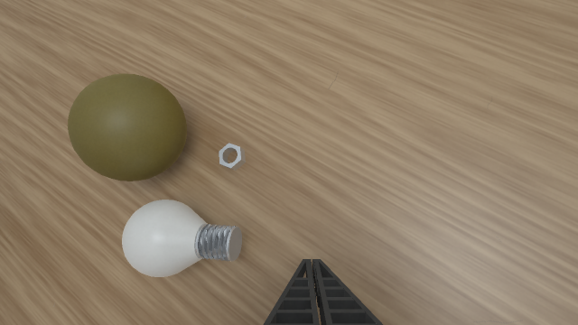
1. How far left/right must the TCP travel to sit in line with the ball at pixel column 127, row 127?
Left 8.5 cm.
2. Report fingertip-to-nut at pixel column 227, row 152 range.
Approximately 7.7 cm.
3. Side offset from my fingertips to the bulb at pixel column 175, row 239?
Left 6.3 cm.
4. Along the viewing direction, how far away is the bulb at pixel column 175, row 239?
Approximately 15.0 cm.
5. to get to the spot at column 69, row 190, which way does the gripper go and how far on each axis
Left 15.3 cm, up 2.3 cm and forward 5.5 cm.
6. Hey, is the hand aimed at the spot at column 242, row 145 to within about 3 cm? True or false?
False.
7. left/right + up/down from the gripper's centerline to the spot at column 245, row 5
Left 4.0 cm and up 14.2 cm.
